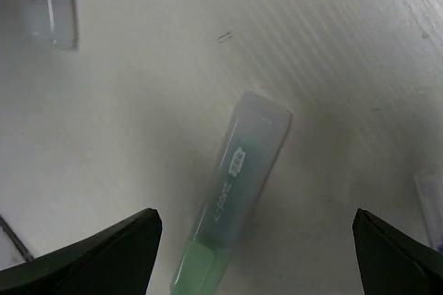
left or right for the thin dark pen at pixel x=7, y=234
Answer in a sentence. Relative to my fingers, the thin dark pen at pixel x=7, y=234 is on my left.
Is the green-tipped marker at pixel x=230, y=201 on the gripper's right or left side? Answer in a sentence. For alignment with the green-tipped marker at pixel x=230, y=201, the direction of travel is left.
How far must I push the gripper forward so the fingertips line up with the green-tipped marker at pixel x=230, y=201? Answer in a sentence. The green-tipped marker at pixel x=230, y=201 lies ahead of the gripper tips, along the gripper axis, by 12 mm.
